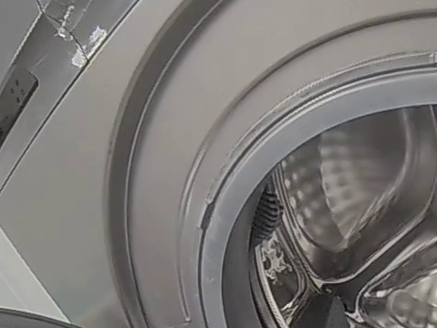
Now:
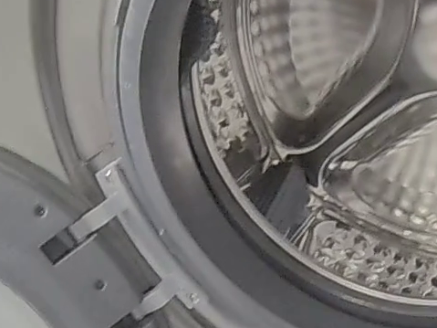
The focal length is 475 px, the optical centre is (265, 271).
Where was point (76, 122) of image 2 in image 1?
[149, 302]
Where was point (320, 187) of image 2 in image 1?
[358, 313]
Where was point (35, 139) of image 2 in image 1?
[108, 318]
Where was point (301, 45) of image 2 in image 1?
[333, 189]
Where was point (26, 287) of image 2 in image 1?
out of view
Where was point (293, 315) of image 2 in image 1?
out of view
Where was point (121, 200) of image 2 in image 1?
out of view
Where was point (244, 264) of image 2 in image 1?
out of view
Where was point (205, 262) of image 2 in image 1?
out of view
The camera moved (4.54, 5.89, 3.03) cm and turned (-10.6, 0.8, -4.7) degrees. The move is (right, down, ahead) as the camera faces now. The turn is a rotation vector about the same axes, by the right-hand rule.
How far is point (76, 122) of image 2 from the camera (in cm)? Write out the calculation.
In image 1: (149, 302)
Lens distortion: too large to triangulate
Depth by eye ≈ 32.7 cm
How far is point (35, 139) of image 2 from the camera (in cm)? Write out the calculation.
In image 1: (108, 318)
Lens distortion: too large to triangulate
Depth by eye ≈ 34.8 cm
